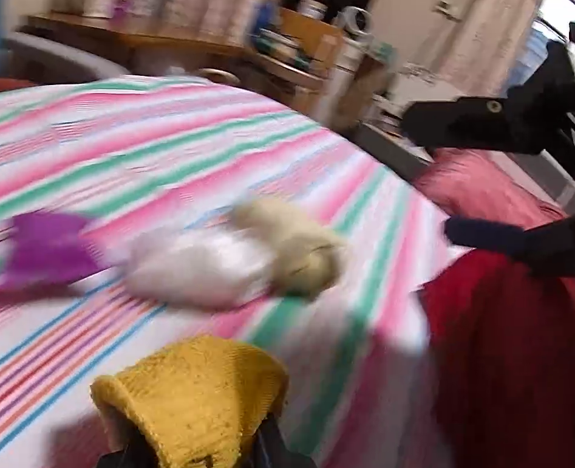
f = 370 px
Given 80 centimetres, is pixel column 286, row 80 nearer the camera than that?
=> no
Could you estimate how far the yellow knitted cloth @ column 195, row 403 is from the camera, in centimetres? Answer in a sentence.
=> Seen from the camera, the yellow knitted cloth @ column 195, row 403 lies at a depth of 9.0 centimetres.
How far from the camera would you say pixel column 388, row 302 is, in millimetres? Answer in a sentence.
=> The camera sees pixel column 388, row 302 at a depth of 274 millimetres.
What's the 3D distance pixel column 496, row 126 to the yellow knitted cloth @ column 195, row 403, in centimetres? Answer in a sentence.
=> Measured in 3D, the distance from pixel column 496, row 126 to the yellow knitted cloth @ column 195, row 403 is 13.0 centimetres.
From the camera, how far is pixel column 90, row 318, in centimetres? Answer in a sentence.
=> Pixel column 90, row 318 lies at roughly 15.1 centimetres from the camera.
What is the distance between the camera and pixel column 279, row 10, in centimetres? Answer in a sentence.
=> Pixel column 279, row 10 sits 184.2 centimetres from the camera.
